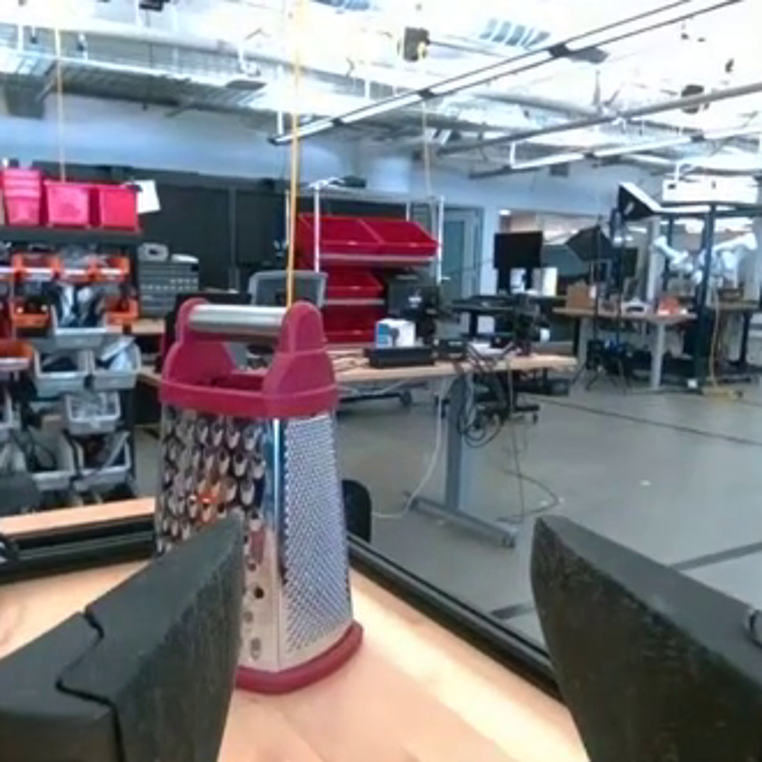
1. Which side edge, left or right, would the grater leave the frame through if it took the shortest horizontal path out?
left
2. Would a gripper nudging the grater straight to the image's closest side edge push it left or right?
left
